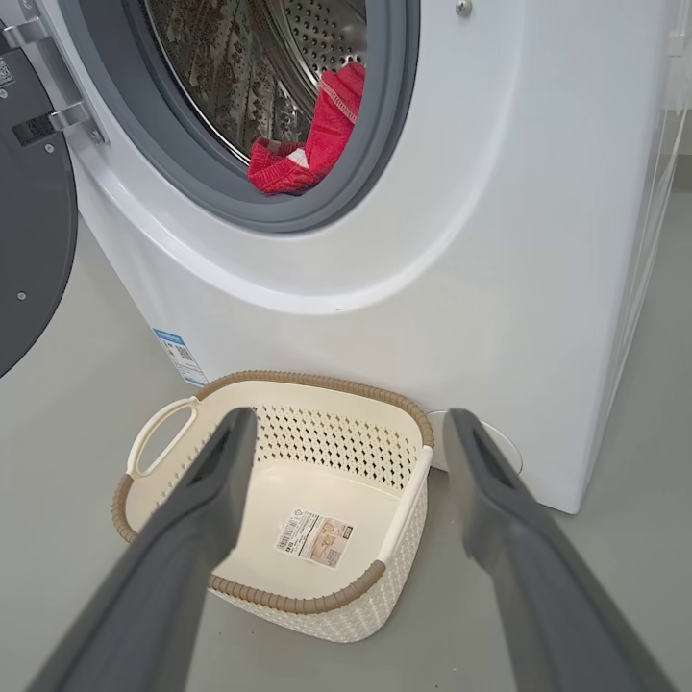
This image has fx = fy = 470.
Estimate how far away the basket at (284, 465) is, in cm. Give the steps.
Actual size: about 23.2 cm
Edge pixels: (236, 606), (316, 376)
Apparent size = sqrt((316 - 236)^2 + (606 - 376)^2) = 244 px
Depth = focal length * actual size / apparent size = 470 * 23.2 / 244 = 44.7 cm
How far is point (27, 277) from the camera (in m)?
0.472
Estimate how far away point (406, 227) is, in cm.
35.2
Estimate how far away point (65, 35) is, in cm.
41.1
